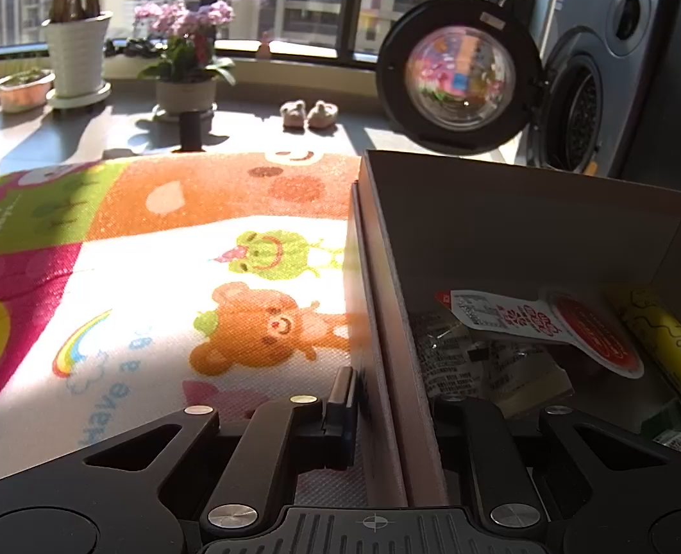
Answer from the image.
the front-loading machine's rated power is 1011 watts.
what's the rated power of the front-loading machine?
1011 watts
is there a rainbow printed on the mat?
yes, there's a small rainbow on it.
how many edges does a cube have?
twelve edges
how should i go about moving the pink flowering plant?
hold it by the pot with a steady grip and keep it upright so the blooms don't get knocked.
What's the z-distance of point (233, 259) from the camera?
About 0.252 meters.
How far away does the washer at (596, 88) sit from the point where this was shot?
About 0.959 meters.
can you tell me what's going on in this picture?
a black gripper is gripping the side of an open box with some packaging inside, next to a colourful cartoon mat in a sunny room with potted plants and a front-loading machine.
